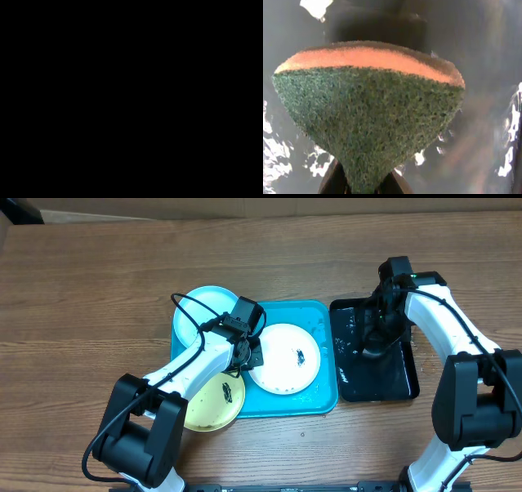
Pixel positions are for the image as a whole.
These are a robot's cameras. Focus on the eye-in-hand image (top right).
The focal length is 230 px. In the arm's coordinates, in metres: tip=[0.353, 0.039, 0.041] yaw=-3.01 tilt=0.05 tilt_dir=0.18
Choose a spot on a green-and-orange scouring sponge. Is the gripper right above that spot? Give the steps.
Green-and-orange scouring sponge: pixel (370, 107)
Going straight down, the gripper lands at: (364, 113)
Gap right in the picture ≈ 0.004 m
Gap up in the picture ≈ 0.038 m
Picture right, in the arm's axes = (cos(yaw), sin(yaw)) = (cos(-3.01), sin(-3.01)) = (-0.991, -0.131)
Picture up, in the arm's axes = (-sin(yaw), cos(yaw)) = (0.131, -0.991)
Move = gap right * picture right + gap up * picture up = 0.004 * (-0.991, -0.131) + 0.038 * (0.131, -0.991) = (0.001, -0.038) m
Goal = tip + move = (0.353, 0.039) + (0.001, -0.038) = (0.354, 0.001) m
Length of the move = sqrt(0.001^2 + (-0.038)^2) = 0.038 m
Lined up (within 0.02 m)? 0.038 >= 0.02, so no
